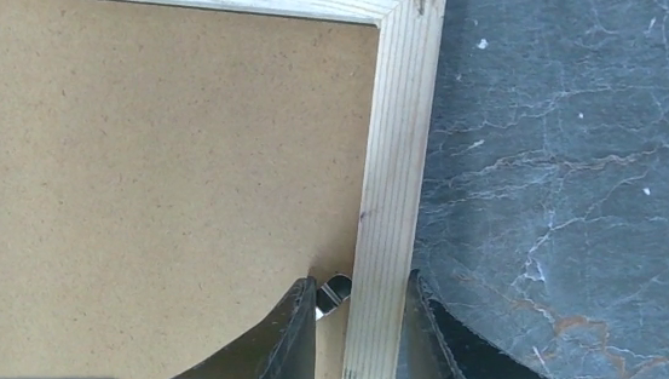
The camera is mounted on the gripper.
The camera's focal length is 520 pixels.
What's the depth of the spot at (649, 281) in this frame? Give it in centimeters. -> Around 14.8 centimeters.
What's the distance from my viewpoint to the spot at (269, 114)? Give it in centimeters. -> Around 14.8 centimeters.
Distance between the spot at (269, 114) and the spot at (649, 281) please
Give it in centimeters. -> Around 12.1 centimeters.
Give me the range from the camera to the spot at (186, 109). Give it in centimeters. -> Around 15.0 centimeters.
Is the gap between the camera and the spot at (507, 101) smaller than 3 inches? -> No.
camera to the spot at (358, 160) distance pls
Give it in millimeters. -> Around 147 millimeters.
